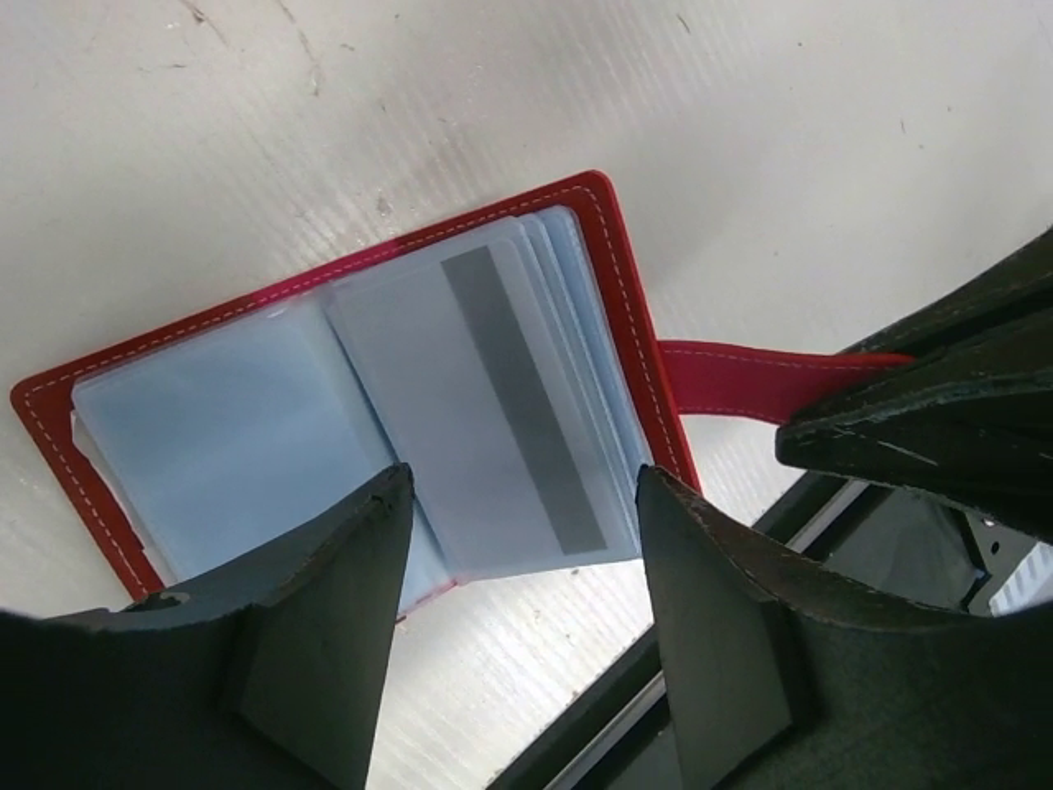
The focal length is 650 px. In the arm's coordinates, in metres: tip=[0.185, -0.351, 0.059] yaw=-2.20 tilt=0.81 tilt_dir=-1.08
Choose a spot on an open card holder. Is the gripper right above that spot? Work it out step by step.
Open card holder: at (379, 379)
Going straight down, the gripper lands at: (487, 457)
Offset right in the picture ≈ -0.024 m
Offset up in the picture ≈ 0.020 m
Picture right, in the arm's axes = (cos(yaw), sin(yaw)) = (cos(-2.20), sin(-2.20)) = (-0.589, -0.808)
Picture up, in the arm's axes = (-sin(yaw), cos(yaw)) = (0.808, -0.589)
Move = offset right × picture right + offset up × picture up = -0.024 × (-0.589, -0.808) + 0.020 × (0.808, -0.589) = (0.030, 0.008) m
Goal = tip + move = (0.185, -0.351) + (0.030, 0.008) = (0.215, -0.343) m
Length of the move = √(0.030² + 0.008²) = 0.031 m
Lined up (within 0.02 m)? 0.031 ≥ 0.02, so no
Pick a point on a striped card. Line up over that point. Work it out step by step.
Striped card: at (494, 410)
Going straight down, the gripper lands at: (487, 457)
Offset right in the picture ≈ 0.001 m
Offset up in the picture ≈ 0.012 m
Picture right, in the arm's axes = (cos(yaw), sin(yaw)) = (cos(-2.20), sin(-2.20)) = (-0.589, -0.808)
Picture up, in the arm's axes = (-sin(yaw), cos(yaw)) = (0.808, -0.589)
Move = offset right × picture right + offset up × picture up = 0.001 × (-0.589, -0.808) + 0.012 × (0.808, -0.589) = (0.009, -0.008) m
Goal = tip + move = (0.185, -0.351) + (0.009, -0.008) = (0.194, -0.359) m
Length of the move = √(0.009² + (-0.008)²) = 0.012 m
Lined up to begin with (within 0.02 m)? 0.012 < 0.02, so yes
